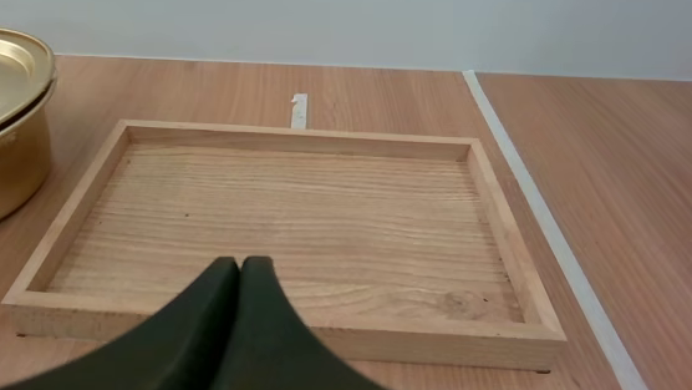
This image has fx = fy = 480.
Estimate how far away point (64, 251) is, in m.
0.26
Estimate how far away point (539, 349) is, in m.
0.22
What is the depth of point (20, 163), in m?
0.29
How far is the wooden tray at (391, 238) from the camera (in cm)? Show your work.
True size ≈ 25.8 cm
Opposite edges: (51, 227), (528, 255)
Size in pixels = √((528 - 51)² + (255 - 227)²) = 478 px
Depth = focal length × true size / size in pixels = 480 × 25.8 / 478 = 25.9 cm
